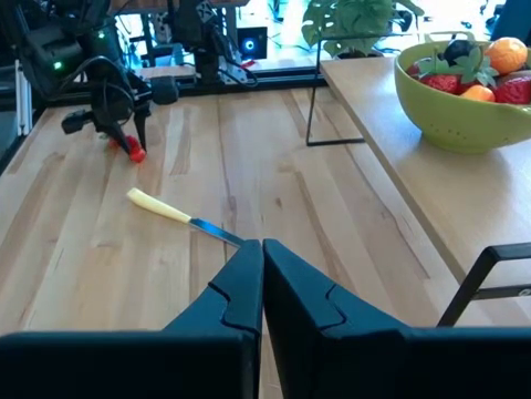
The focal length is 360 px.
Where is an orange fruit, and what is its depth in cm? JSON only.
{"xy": [507, 51], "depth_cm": 28.9}
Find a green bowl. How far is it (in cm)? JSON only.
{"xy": [470, 126], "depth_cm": 28.6}
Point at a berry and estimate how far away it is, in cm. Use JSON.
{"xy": [514, 92], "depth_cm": 27.4}
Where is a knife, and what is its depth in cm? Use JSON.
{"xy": [145, 201], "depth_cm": 51.3}
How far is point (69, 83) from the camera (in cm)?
48.7
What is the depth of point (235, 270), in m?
0.08
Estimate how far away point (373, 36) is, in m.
0.58
